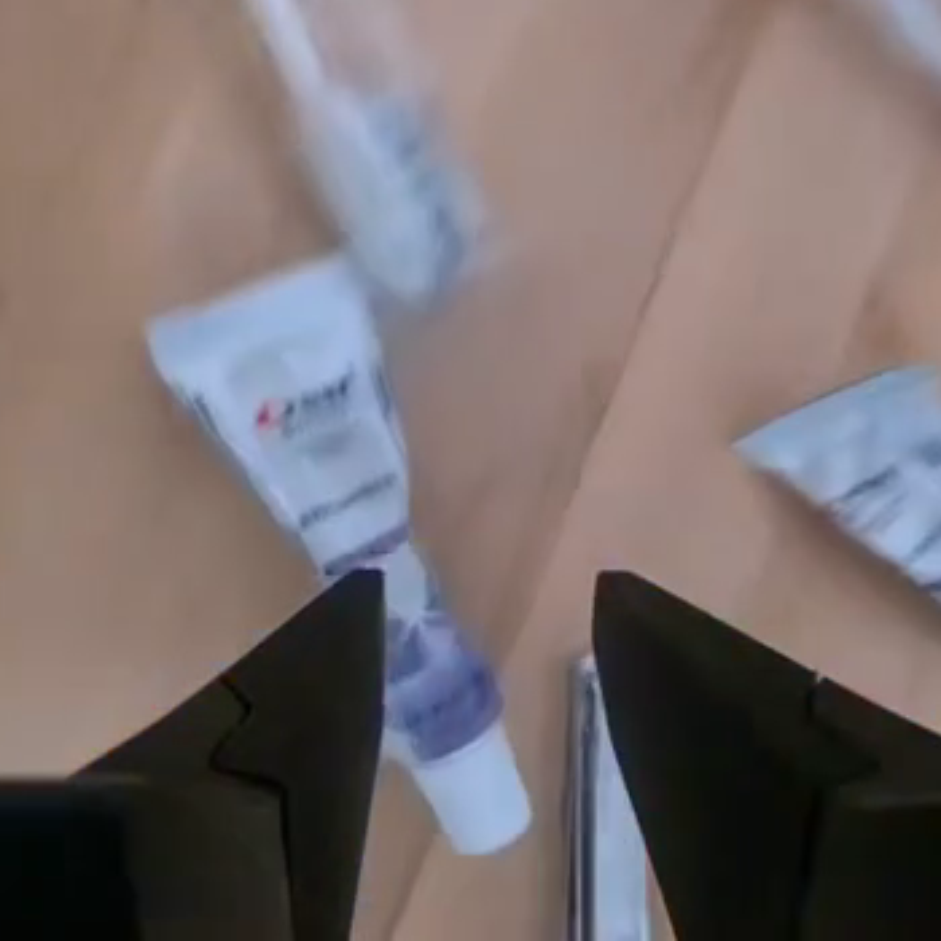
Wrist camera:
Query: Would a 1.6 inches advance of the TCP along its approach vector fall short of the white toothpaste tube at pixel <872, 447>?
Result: Yes
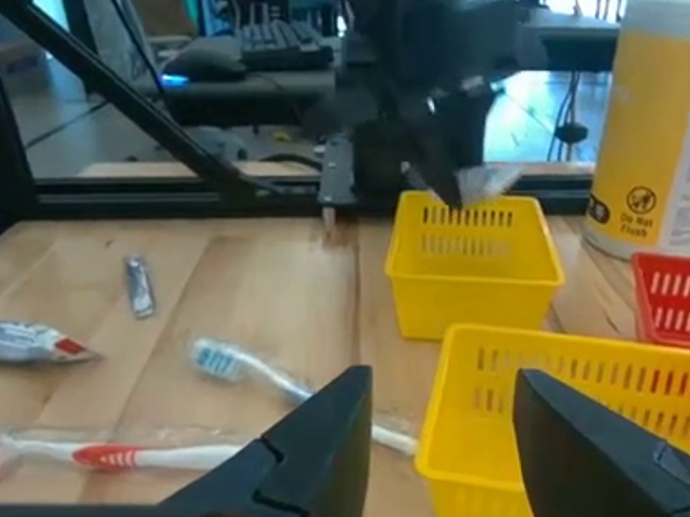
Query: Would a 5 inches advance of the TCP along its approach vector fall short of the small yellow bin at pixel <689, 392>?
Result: Yes
